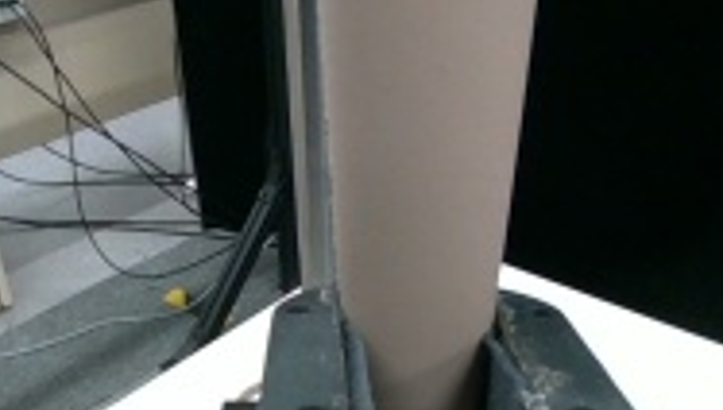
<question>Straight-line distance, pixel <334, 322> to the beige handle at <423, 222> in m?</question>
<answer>~0.019 m.</answer>
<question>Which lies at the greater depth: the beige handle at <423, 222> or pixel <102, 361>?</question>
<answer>Pixel <102, 361>.</answer>
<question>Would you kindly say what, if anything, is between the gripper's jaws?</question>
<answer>A tall, smooth beige object is between the gripper's jaws.</answer>
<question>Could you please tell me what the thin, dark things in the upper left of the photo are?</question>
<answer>Black cables</answer>
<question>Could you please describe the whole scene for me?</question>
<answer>A tall beige object stands upright between two dark, worn gripper jaws, with a white surface beneath. Large black areas lie behind it on both sides. To the left, dark cables hang above a grey floor, where there is a small yellow object near a slanted dark leg or support.</answer>
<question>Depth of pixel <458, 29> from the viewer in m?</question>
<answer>~0.075 m.</answer>
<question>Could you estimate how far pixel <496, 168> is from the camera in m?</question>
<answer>~0.083 m.</answer>
